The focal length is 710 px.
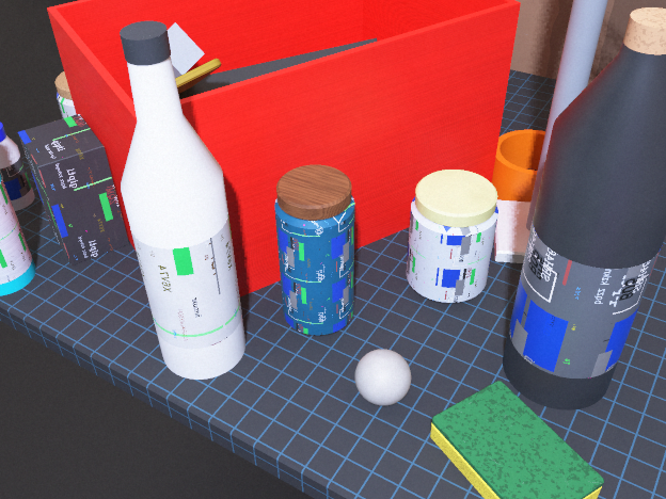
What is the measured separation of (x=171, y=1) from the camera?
0.754m

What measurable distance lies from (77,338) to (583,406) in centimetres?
44.9

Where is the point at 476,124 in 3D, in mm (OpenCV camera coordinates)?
(147, -129, 739)

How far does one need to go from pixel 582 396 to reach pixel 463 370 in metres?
0.097

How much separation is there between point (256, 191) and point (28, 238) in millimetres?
303

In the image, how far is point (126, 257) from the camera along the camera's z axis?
0.741 metres

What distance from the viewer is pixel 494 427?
547 mm

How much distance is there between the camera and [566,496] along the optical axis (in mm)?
503

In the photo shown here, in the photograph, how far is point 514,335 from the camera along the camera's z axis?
23.02 inches

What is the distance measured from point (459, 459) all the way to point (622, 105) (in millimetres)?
276

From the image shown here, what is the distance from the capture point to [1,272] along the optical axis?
68.2cm

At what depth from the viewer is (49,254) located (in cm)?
74.7

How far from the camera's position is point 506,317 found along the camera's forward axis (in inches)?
26.39

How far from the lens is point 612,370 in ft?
1.890

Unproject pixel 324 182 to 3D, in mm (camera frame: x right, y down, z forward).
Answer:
(-7, -54, 580)

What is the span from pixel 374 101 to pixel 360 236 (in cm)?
15.2

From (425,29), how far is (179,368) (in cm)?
36.8

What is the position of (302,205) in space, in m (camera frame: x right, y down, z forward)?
(-0.024, -0.035, 0.558)
